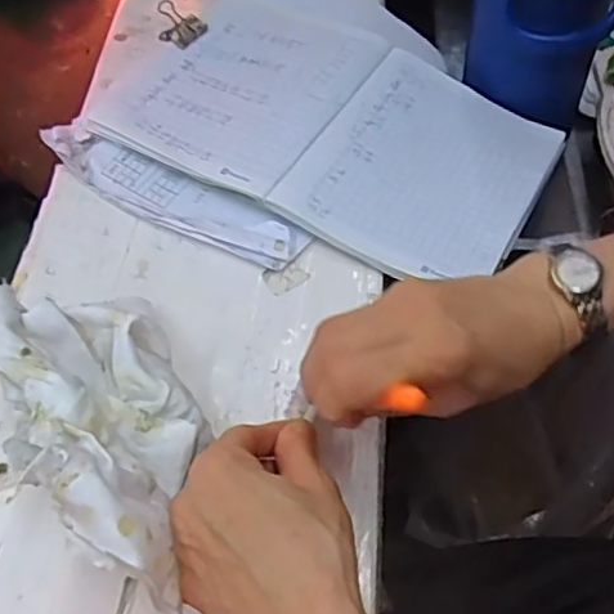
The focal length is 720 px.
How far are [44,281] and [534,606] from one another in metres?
0.361

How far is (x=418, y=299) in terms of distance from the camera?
0.350m

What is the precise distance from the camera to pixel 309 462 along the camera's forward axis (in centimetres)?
35.3

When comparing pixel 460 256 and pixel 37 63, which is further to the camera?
pixel 37 63

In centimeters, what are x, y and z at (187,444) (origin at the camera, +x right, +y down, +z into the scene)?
(-6.2, 7.2, 37.3)

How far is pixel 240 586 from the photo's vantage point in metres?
0.299

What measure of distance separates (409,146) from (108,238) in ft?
0.749

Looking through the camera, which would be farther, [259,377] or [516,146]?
[516,146]

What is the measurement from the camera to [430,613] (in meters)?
0.446

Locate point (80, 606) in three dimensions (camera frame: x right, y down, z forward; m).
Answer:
(-0.114, 0.150, 0.358)

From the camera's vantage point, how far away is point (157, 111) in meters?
0.533

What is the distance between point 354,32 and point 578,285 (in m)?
0.329

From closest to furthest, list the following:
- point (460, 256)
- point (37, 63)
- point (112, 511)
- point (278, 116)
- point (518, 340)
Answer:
1. point (112, 511)
2. point (518, 340)
3. point (460, 256)
4. point (278, 116)
5. point (37, 63)

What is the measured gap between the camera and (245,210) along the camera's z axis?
0.493m

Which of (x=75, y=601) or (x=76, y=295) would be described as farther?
(x=76, y=295)

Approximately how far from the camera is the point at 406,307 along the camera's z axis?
0.347m

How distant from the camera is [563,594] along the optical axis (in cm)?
42.5

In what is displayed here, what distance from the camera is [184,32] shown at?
22.93 inches

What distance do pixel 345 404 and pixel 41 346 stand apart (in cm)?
17.4

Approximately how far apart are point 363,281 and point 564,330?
0.140 meters

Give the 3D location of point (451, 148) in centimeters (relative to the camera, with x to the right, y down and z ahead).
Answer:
(10.7, -11.8, 54.0)

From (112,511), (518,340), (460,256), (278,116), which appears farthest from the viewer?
(278,116)

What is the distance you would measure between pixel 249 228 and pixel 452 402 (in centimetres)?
19.4
